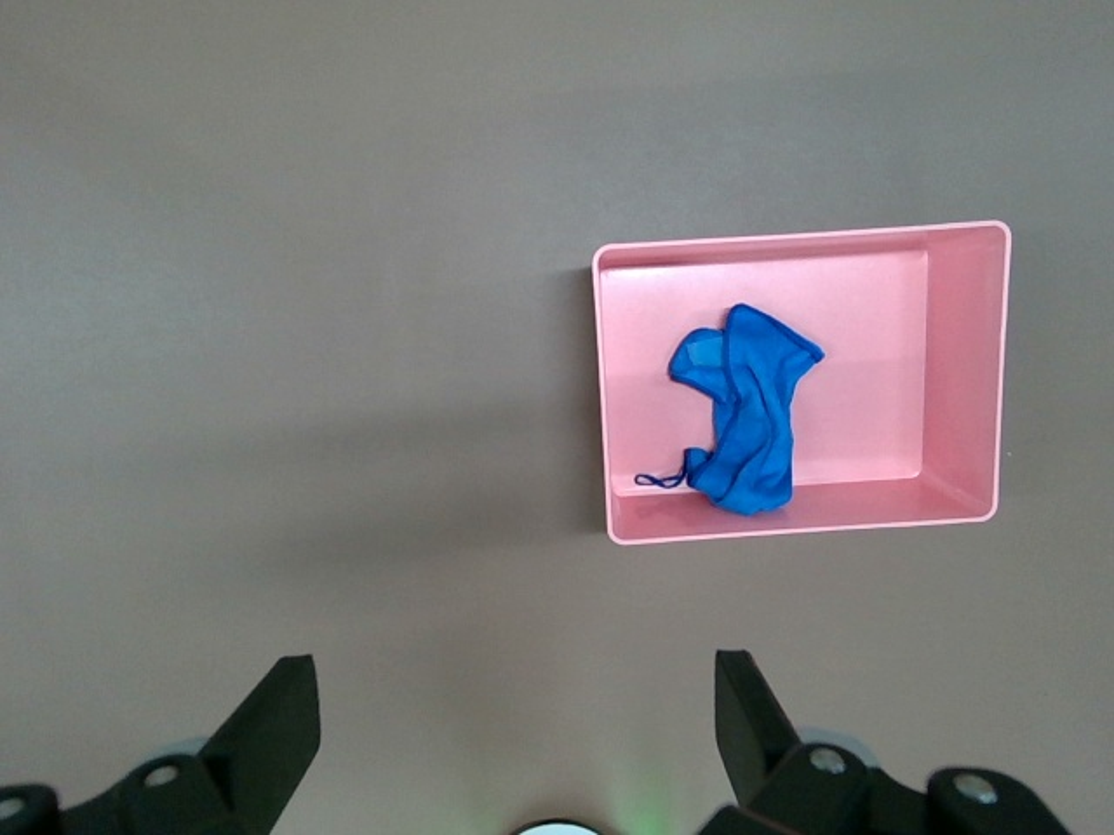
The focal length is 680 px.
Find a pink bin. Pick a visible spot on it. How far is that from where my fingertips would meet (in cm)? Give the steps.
Where the fingertips would meet: at (516, 665), depth ~ 16.4 cm
Pink bin: at (902, 305), depth ~ 61.2 cm
Ahead = object depth - fingertip depth = 61.2 - 16.4 = 44.8 cm
Right of the fingertips ~ 32.3 cm
Down from the fingertips ~ -16.5 cm
Straight-line distance = sqrt(ahead**2 + right**2 + down**2) = sqrt(44.8**2 + 32.3**2 + (-16.5)**2) = 57.6 cm
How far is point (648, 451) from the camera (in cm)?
64.1
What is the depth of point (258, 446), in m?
0.64
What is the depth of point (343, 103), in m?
0.59
